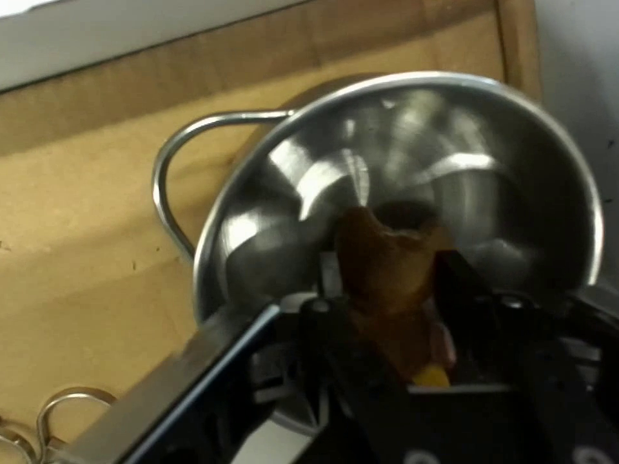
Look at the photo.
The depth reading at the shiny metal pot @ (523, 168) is 6in.
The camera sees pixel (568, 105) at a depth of 6in.
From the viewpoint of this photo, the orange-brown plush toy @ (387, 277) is 6in away.
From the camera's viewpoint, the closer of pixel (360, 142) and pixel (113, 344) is pixel (360, 142).
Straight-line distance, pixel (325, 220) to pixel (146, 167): 3in.
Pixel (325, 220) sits 7in from the camera.
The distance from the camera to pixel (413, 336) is 6in.
